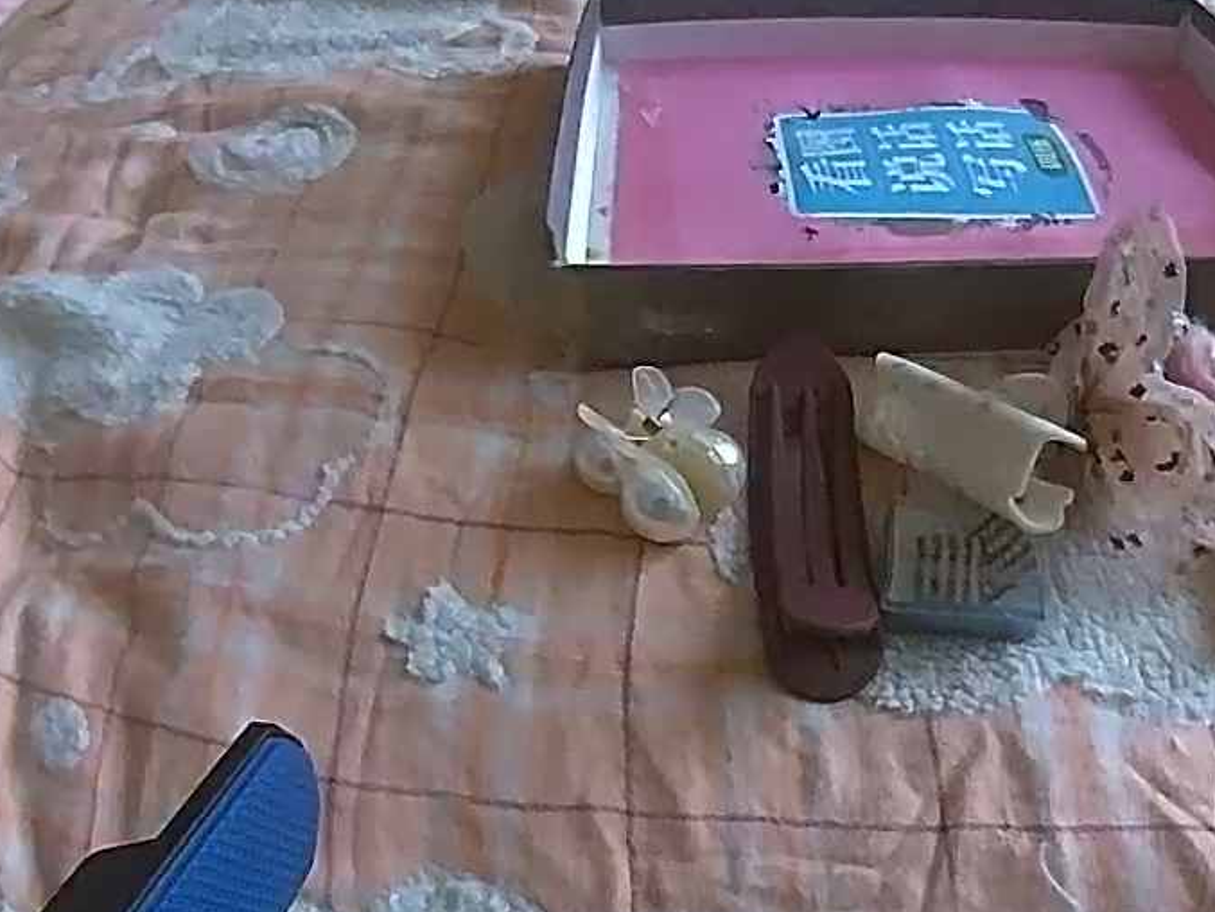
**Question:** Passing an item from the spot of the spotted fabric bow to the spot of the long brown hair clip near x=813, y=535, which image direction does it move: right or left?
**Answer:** Left.

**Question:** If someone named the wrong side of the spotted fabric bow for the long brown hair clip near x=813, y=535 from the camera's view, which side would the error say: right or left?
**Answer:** Right.

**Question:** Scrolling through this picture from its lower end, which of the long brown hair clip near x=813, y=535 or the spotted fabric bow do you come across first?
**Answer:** The long brown hair clip.

